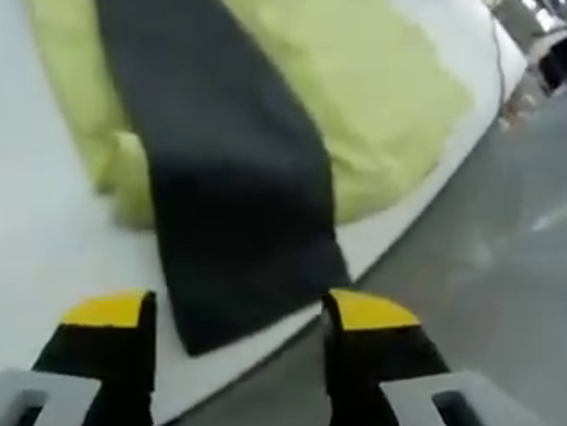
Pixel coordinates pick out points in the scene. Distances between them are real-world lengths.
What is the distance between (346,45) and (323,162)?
12.7cm

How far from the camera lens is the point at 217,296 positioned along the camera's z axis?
143 millimetres

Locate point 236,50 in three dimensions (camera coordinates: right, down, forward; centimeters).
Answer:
(-2.4, -8.7, 18.1)

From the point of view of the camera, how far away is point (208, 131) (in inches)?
5.78

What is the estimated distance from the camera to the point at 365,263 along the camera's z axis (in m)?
0.20

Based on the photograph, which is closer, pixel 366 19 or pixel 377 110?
pixel 377 110

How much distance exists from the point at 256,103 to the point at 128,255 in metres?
0.09

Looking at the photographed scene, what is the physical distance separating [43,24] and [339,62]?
0.19 metres

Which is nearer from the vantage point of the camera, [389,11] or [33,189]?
[33,189]

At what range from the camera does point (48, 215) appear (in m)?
0.12

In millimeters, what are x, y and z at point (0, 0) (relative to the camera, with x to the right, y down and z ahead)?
(-155, -110, 129)

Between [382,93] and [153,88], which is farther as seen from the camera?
[382,93]

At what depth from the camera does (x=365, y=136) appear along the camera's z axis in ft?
0.70

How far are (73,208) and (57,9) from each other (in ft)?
0.36

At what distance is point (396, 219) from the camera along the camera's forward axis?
0.22m

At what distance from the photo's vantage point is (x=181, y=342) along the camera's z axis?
5.26 inches

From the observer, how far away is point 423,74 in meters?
0.30

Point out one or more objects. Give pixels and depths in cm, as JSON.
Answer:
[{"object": "grey sleeve", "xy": [205, 124], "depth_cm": 14.8}]
